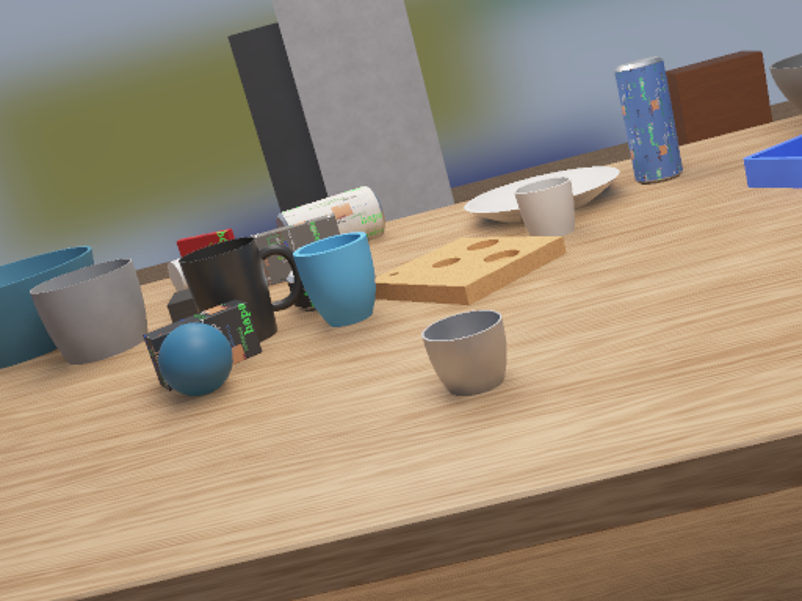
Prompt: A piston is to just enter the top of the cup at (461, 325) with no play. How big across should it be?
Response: 0.049 meters

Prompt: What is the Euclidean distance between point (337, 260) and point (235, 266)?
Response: 0.094 meters

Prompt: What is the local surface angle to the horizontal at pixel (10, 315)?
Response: 72 deg

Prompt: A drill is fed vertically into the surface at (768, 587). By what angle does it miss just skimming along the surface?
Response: 90 deg

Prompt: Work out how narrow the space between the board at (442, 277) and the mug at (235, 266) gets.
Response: 0.058 meters

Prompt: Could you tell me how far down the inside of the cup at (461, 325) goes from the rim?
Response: 0.033 meters

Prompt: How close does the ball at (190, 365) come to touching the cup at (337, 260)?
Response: 0.095 meters

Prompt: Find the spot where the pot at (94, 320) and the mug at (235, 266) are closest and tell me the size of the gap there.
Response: 0.108 meters

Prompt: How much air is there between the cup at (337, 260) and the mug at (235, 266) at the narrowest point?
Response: 0.015 meters

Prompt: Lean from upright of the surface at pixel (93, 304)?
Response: 3 deg

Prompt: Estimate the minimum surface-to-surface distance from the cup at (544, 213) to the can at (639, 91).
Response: 0.141 meters

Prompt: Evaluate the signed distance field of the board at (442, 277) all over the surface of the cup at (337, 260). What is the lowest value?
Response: 0.018 meters

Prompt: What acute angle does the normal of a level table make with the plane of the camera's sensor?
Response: 15 deg

